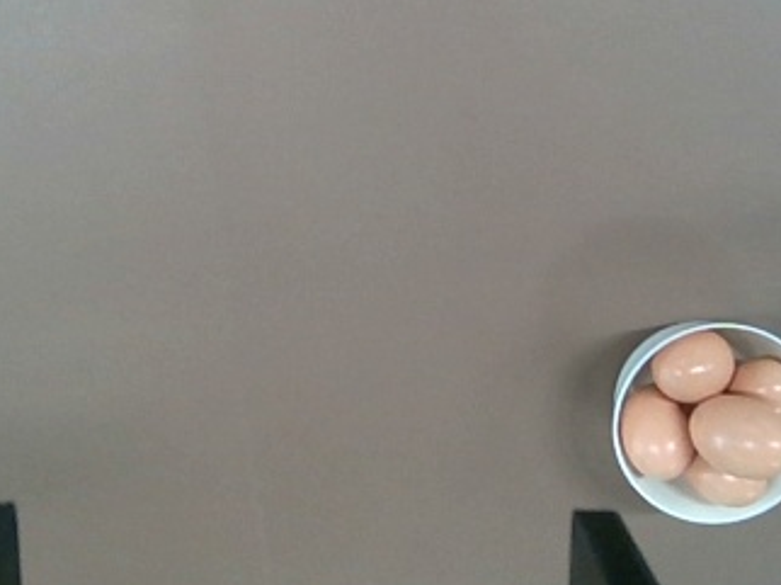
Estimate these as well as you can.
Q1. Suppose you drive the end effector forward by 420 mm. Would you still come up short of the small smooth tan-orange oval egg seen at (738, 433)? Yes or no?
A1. no

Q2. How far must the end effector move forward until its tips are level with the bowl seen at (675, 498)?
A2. 356 mm

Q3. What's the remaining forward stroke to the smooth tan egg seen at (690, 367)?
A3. 348 mm

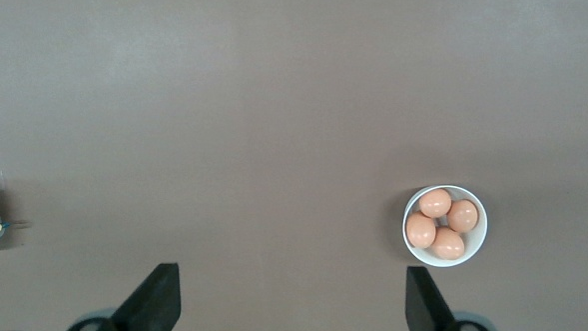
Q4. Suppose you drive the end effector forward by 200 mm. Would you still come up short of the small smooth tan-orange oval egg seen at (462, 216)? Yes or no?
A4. yes

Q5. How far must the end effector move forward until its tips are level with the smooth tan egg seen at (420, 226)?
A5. 360 mm

